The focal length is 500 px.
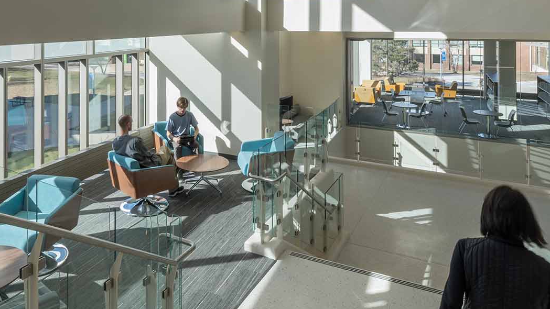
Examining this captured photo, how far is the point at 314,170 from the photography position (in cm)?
833

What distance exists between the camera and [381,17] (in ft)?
30.6

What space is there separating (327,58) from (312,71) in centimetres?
59

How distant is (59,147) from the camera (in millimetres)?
7889

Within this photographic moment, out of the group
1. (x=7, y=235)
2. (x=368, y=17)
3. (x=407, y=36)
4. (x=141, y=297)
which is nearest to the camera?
(x=7, y=235)

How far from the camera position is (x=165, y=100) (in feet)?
32.9

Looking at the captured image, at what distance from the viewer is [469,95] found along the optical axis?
594 inches

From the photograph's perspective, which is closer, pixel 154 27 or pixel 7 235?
pixel 7 235

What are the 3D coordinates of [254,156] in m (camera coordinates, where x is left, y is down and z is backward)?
(0.26, 0.01, -6.06)

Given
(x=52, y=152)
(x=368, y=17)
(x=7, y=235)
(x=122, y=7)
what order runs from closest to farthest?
(x=7, y=235) < (x=122, y=7) < (x=52, y=152) < (x=368, y=17)

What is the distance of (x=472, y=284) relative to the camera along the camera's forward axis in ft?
7.44

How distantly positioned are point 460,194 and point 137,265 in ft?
23.8

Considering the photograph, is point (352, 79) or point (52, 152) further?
point (352, 79)

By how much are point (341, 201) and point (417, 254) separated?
1.25 meters

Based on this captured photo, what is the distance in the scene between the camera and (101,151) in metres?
8.76

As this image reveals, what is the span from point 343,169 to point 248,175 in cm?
437

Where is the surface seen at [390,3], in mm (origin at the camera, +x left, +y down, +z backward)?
(-2107, -2786, -9208)

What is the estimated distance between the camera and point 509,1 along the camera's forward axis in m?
8.58

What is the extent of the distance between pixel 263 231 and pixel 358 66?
10.9m

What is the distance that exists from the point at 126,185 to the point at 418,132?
309 inches

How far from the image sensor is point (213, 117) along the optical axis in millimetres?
9779

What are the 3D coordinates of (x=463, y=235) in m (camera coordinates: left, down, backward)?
(-2.70, 1.15, -7.71)
